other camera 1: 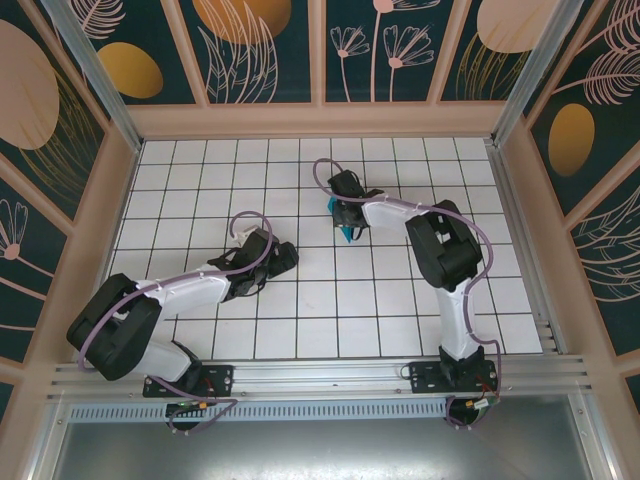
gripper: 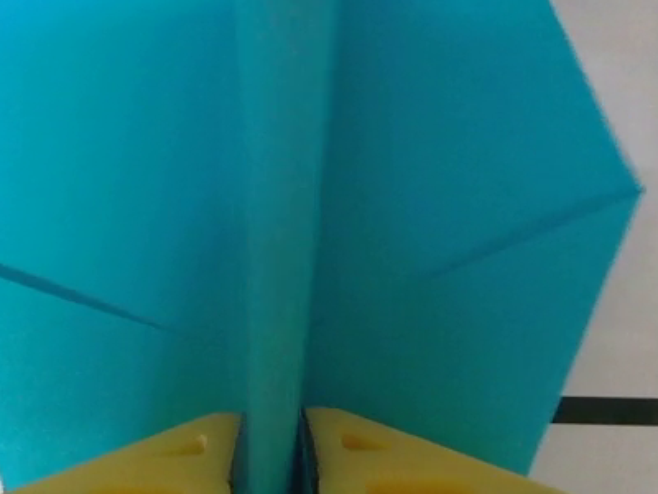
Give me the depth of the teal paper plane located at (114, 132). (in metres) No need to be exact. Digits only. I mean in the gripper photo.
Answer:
0.10
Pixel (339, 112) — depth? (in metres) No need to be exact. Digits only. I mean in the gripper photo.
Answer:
0.10
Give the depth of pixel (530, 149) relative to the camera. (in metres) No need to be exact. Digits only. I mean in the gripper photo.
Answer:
0.10
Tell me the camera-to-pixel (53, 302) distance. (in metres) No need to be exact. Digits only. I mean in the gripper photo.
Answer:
0.09
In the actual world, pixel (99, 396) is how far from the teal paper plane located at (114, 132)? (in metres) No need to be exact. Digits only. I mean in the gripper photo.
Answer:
0.04
